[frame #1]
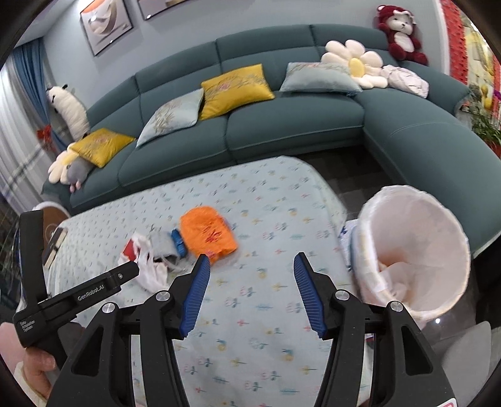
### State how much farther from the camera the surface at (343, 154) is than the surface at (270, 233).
76.0 centimetres behind.

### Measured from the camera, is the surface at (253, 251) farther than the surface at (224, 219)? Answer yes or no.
No

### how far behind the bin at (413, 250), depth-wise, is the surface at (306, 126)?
45.5 centimetres more distance.

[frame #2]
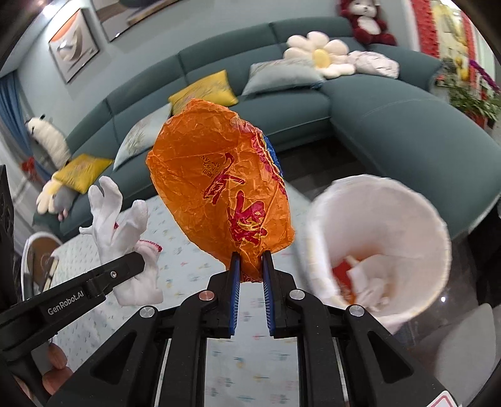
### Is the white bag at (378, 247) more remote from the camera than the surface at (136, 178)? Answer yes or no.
No

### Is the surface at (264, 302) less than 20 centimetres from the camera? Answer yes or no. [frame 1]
No

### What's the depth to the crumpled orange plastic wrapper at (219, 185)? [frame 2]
11.5 centimetres, roughly.

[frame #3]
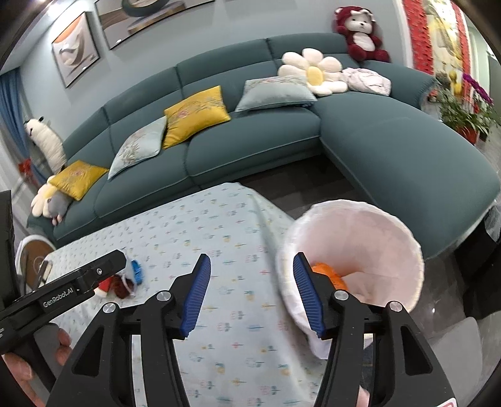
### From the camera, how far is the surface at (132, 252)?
I'd say 44.5 centimetres.

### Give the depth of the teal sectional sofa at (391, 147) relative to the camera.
About 50.7 centimetres.

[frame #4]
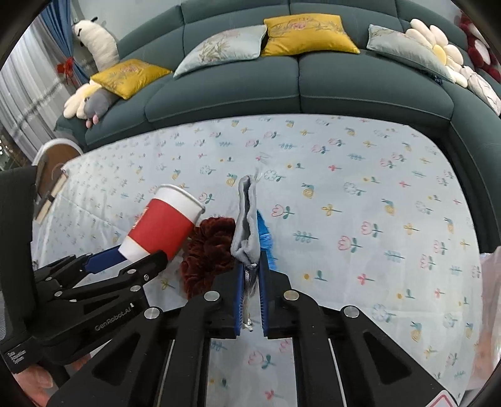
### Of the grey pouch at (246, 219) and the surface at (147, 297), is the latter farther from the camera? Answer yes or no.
Yes

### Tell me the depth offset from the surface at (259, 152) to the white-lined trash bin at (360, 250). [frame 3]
Just about -49.1 centimetres.

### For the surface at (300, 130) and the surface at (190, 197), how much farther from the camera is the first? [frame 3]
31.1 centimetres, approximately.

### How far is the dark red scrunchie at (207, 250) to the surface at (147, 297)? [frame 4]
approx 10.6 centimetres

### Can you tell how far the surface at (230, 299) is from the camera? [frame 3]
Approximately 30.2 centimetres.

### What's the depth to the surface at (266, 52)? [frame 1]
Looks like 103.0 centimetres.

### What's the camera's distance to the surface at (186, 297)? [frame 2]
29.5 centimetres.

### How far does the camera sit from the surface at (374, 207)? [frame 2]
It's roughly 32.6 centimetres from the lens.

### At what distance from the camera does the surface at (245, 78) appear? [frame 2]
The surface at (245, 78) sits about 106.7 centimetres away.

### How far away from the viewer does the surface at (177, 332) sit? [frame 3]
Roughly 6.5 centimetres.

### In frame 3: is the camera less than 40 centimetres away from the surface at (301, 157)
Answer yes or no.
No

